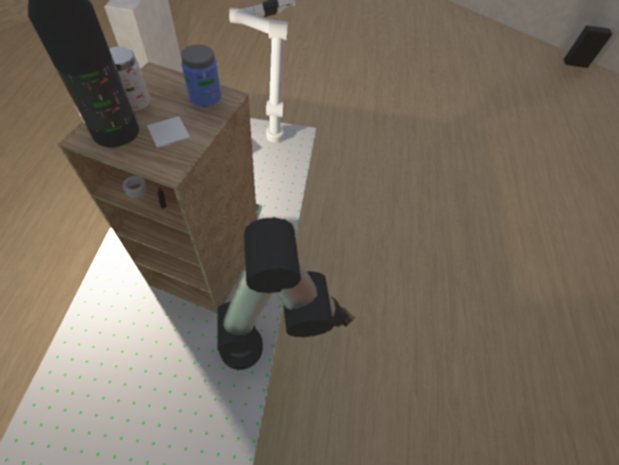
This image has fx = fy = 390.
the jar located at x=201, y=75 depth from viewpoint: 749 mm
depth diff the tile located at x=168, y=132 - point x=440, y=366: -1092 mm
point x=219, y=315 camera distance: 987 mm
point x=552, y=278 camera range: 2170 mm
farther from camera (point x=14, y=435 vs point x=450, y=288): point x=450, y=288
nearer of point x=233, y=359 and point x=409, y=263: point x=233, y=359
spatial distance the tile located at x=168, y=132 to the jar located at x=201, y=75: 128 mm
